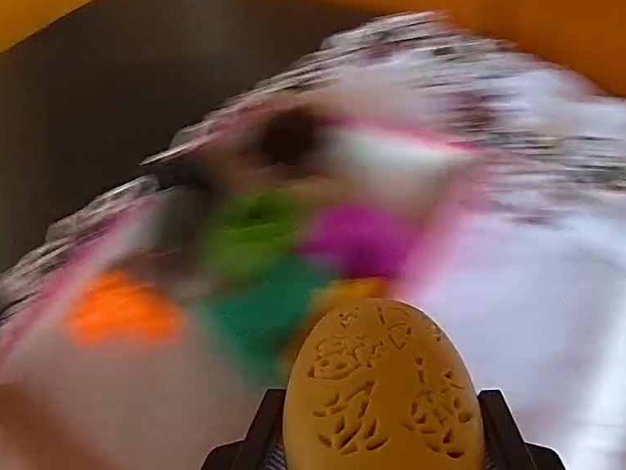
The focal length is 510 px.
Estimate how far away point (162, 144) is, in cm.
40.5
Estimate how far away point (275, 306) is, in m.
0.241
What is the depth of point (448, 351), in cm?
11.5
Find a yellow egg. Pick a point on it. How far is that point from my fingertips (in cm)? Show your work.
Where the fingertips would meet: at (385, 407), depth ~ 12.9 cm
Yellow egg: at (381, 415), depth ~ 10.1 cm
Forward = object depth - fingertip depth = 10.1 - 12.9 = -2.8 cm
Right of the fingertips ~ -0.1 cm
Down from the fingertips ~ -0.6 cm
Total distance = sqrt(forward**2 + right**2 + down**2) = sqrt((-2.8)**2 + (-0.1)**2 + (-0.6)**2) = 2.9 cm
